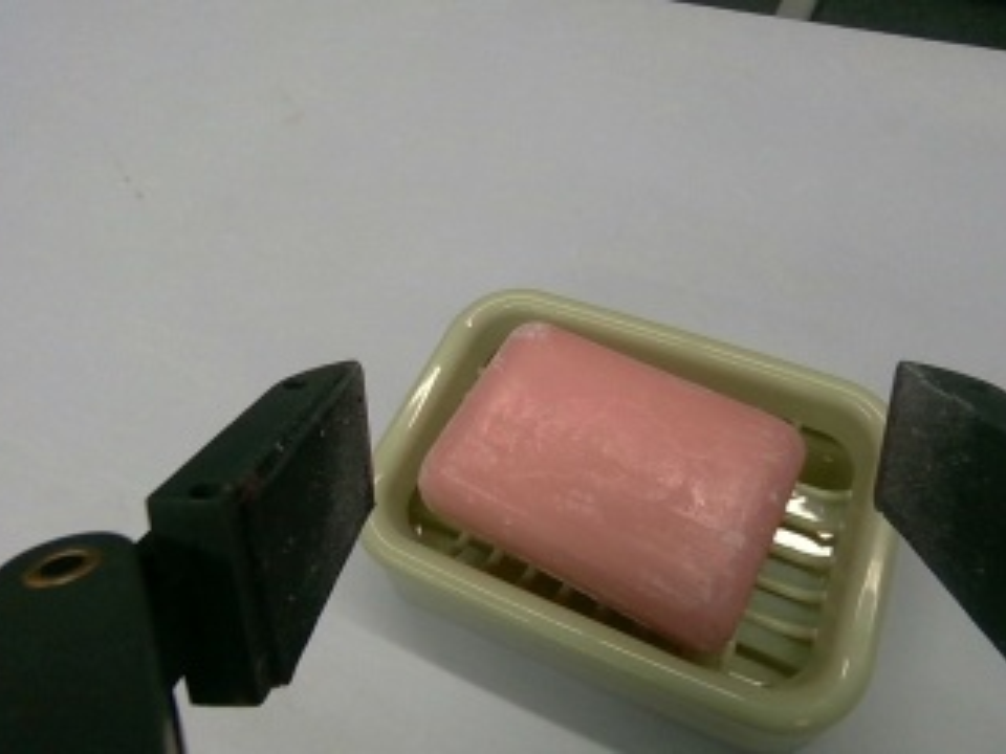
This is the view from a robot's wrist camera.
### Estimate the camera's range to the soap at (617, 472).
14.9 centimeters.

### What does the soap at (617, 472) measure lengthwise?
7.4 centimeters.

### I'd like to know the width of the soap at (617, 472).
5.2 centimeters.

